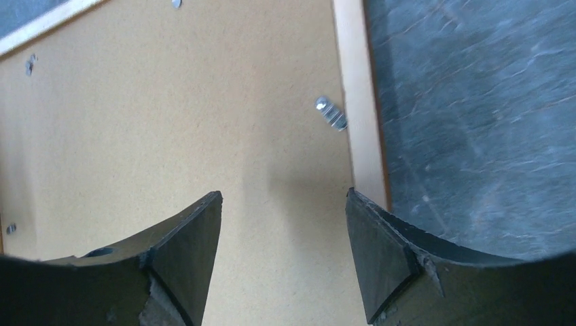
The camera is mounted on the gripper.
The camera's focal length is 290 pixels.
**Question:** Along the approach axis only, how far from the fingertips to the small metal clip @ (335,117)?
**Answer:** 4.9 cm

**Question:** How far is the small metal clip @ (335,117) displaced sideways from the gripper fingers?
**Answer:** right 3.0 cm

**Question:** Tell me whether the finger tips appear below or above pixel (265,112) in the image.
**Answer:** below

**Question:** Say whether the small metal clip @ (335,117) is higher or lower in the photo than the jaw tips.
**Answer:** higher

